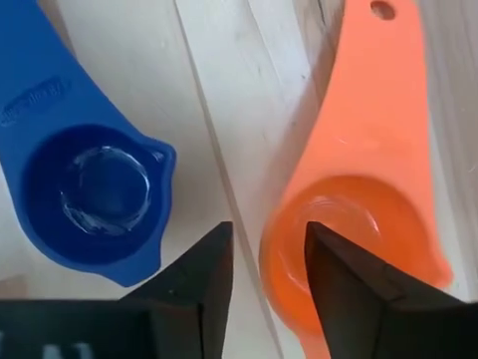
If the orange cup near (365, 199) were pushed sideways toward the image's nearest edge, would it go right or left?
right

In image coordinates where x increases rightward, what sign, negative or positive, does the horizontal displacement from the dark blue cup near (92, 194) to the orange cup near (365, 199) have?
positive

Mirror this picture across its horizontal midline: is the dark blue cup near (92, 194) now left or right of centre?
left

